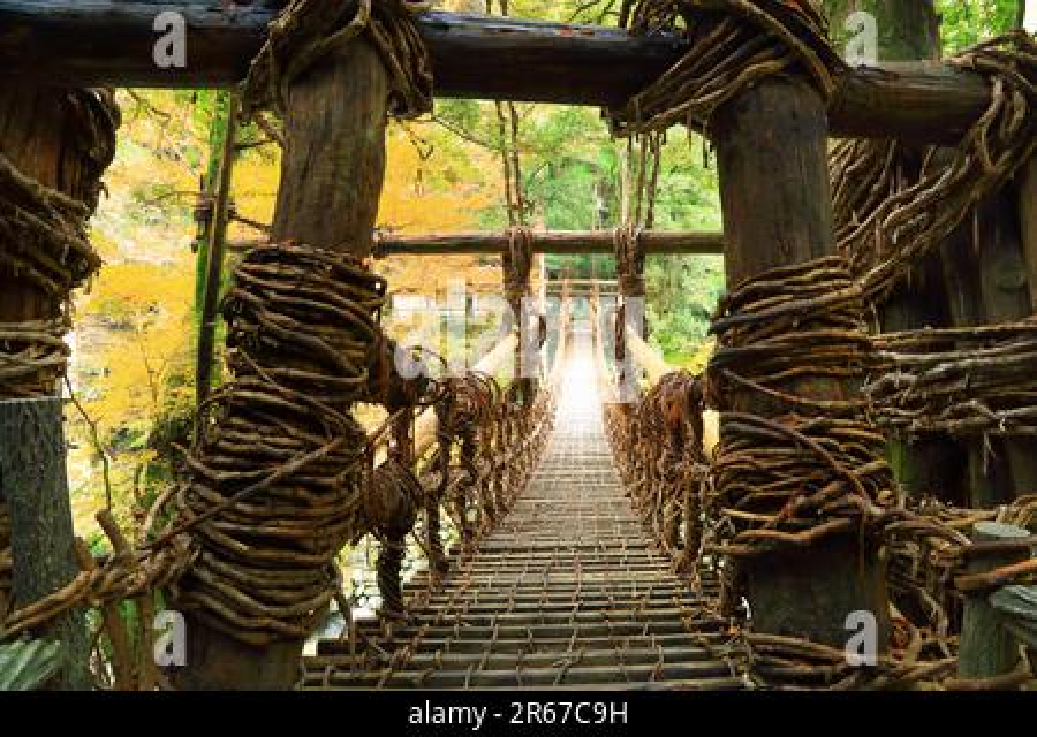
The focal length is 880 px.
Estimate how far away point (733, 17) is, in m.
2.46
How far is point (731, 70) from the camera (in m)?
2.48
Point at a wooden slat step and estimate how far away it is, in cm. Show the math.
Position in the image: (533, 675)
Endpoints: (330, 680), (727, 671)
Size in the image = √((727 − 330)² + (680 − 671)²) = 397 px
Physical size ≈ 135.6 cm
Distance from the camera = focal length × physical size ÷ size in the image = 880 × 135.6 ÷ 397 = 300.6 cm
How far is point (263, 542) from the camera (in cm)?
215.6
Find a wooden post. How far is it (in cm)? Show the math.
Position in the image: (326, 224)
Endpoints: (233, 685), (358, 40)
Size in the image = √((358 − 233)² + (685 − 40)²) = 657 px
Physical size ≈ 176.5 cm
Distance from the camera = focal length × physical size ÷ size in the image = 880 × 176.5 ÷ 657 = 236.4 cm
